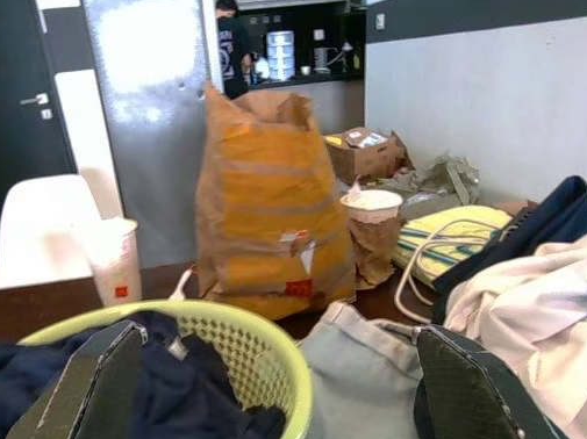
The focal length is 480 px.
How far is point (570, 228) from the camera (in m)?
0.565
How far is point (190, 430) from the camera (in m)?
0.382
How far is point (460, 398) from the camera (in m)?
0.091
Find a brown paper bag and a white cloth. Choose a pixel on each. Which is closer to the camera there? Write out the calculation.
Brown paper bag: pixel (276, 259), depth ≈ 59.2 cm
White cloth: pixel (529, 308), depth ≈ 33.2 cm
Depths: 33.2 < 59.2
Closer to the camera: white cloth
